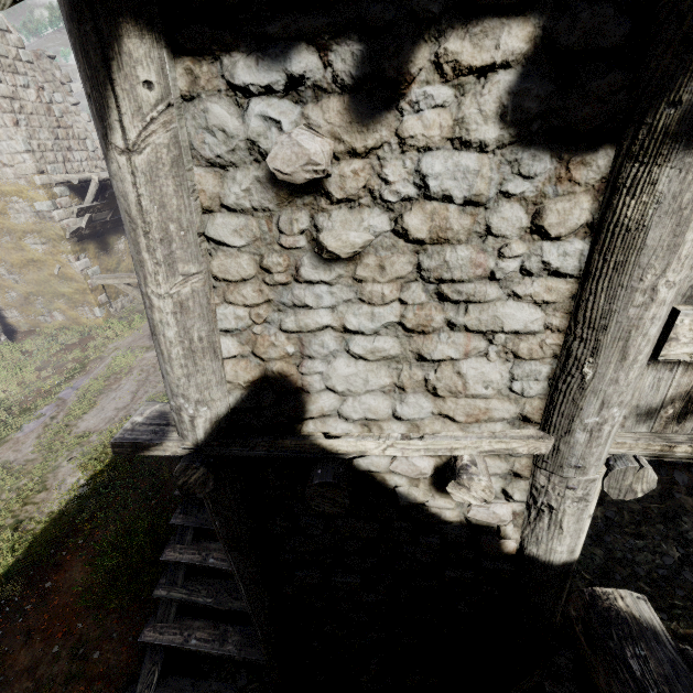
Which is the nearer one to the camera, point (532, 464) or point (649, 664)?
point (649, 664)

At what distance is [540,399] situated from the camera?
88.7 inches

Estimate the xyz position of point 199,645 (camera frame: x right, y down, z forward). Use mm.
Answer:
(-2222, 4531, 5335)

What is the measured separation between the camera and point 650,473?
90.1 inches

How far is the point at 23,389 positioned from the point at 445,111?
1738 centimetres

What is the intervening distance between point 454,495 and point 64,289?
19344 millimetres

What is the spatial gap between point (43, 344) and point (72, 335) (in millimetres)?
1223

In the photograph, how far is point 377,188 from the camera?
1.86 meters

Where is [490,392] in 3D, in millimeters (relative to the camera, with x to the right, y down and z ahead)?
(935, 301, 2284)

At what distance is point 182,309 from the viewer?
2138mm

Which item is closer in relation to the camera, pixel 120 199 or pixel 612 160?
pixel 612 160

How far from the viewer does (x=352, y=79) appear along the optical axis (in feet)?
5.41

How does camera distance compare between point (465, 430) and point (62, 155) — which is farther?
point (62, 155)

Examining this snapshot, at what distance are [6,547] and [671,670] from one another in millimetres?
11106

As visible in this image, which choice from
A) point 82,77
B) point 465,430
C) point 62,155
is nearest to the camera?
point 82,77

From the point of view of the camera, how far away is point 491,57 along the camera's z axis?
154 cm

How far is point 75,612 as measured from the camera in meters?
6.60

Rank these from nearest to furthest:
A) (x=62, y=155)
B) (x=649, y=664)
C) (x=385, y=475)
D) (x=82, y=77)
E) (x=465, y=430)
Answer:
1. (x=649, y=664)
2. (x=82, y=77)
3. (x=465, y=430)
4. (x=385, y=475)
5. (x=62, y=155)

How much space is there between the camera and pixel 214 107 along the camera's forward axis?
1762 mm

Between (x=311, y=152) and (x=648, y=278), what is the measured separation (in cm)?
175

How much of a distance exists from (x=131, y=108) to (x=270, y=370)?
157 centimetres

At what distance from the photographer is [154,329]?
2.27 m

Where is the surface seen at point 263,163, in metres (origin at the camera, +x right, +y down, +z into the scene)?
(-0.44, -0.96, 1.86)
